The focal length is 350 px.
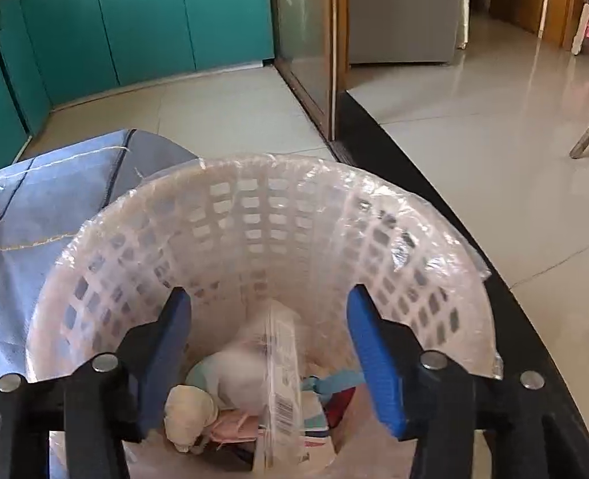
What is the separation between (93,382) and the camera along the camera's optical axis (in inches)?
2.54

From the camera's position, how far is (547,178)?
3.424 feet

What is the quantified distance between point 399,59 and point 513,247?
133.1 centimetres

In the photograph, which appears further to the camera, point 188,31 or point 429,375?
point 188,31

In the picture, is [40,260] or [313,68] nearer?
[40,260]

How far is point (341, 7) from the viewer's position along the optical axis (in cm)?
86.6

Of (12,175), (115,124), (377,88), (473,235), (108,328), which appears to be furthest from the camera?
(377,88)

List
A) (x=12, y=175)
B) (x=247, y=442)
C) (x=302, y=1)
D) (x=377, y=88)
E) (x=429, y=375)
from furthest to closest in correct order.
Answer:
(x=377, y=88)
(x=302, y=1)
(x=12, y=175)
(x=247, y=442)
(x=429, y=375)

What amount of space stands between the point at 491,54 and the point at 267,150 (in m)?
2.081

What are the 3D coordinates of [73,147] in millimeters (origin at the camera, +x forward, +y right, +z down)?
(412, -309, -124)

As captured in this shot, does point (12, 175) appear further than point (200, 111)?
No

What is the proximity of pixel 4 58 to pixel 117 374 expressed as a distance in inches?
66.78

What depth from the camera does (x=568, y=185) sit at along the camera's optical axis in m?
1.012

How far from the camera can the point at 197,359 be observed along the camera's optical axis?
33.1 cm

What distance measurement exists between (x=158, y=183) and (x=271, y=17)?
1.668 meters

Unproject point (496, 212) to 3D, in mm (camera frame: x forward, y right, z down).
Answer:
(937, 610, -66)

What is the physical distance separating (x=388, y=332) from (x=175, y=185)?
0.731ft

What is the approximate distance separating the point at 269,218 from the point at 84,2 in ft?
5.612

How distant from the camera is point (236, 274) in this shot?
0.326 m

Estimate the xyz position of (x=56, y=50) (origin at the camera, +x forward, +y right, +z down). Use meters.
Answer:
(1.289, -1.203, -0.936)

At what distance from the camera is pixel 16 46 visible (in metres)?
1.060

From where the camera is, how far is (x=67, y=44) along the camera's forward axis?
1294mm

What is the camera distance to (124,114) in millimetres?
1416
